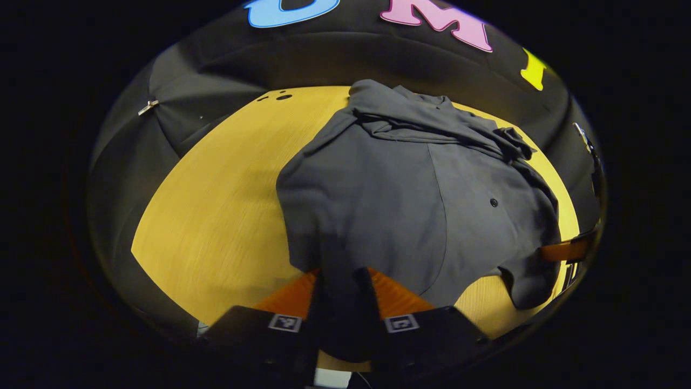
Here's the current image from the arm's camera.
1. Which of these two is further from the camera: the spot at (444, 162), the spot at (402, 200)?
The spot at (444, 162)
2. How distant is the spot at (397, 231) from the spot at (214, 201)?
0.241m
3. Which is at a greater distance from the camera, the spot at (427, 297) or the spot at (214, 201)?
The spot at (214, 201)
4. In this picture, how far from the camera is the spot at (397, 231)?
0.164m
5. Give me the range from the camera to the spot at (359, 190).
0.198m
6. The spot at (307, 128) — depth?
0.293m
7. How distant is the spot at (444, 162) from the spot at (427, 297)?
0.208m
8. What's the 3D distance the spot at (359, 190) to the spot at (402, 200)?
0.051m
